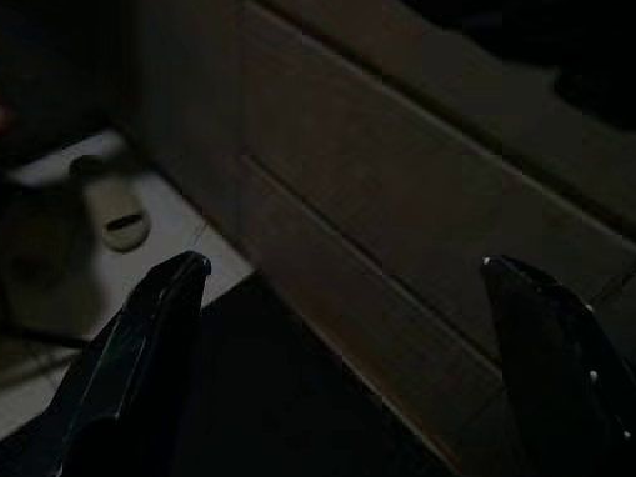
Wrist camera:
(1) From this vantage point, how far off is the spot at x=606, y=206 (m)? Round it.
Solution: 0.38 m.
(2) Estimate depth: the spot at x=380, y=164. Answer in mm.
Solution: 531 mm.
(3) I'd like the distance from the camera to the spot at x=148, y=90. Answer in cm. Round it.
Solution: 83 cm.
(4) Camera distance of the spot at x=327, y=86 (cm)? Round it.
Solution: 53 cm.
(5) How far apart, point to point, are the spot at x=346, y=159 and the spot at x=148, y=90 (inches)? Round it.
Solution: 18 in.
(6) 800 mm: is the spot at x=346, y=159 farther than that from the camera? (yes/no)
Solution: No.
